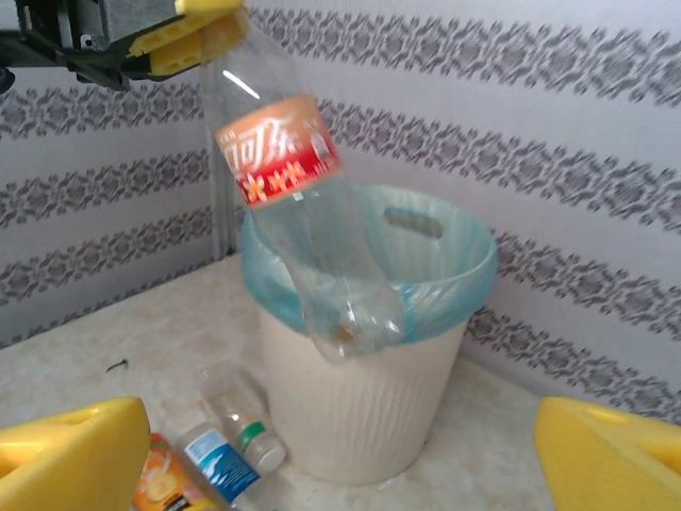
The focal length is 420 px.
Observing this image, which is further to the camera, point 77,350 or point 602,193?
point 77,350

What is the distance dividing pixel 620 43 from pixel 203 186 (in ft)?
2.581

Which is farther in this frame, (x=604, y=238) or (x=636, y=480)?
(x=604, y=238)

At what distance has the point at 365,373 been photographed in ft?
1.293

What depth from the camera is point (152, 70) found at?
9.06 inches

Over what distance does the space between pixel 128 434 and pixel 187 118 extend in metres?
0.869

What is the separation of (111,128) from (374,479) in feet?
2.328

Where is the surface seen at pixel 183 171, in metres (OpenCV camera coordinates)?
(-0.333, -0.187, 0.885)

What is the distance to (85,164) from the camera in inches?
28.51

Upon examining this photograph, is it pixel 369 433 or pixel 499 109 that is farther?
pixel 499 109

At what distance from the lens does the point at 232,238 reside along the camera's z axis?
102.3 cm

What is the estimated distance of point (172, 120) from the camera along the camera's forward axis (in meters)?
0.824

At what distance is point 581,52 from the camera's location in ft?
1.611

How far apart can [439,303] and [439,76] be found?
39.0 cm

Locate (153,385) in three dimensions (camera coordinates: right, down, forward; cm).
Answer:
(-27.6, 18.6, 61.4)

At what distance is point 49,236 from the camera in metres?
0.718

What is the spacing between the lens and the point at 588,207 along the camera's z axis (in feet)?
1.775
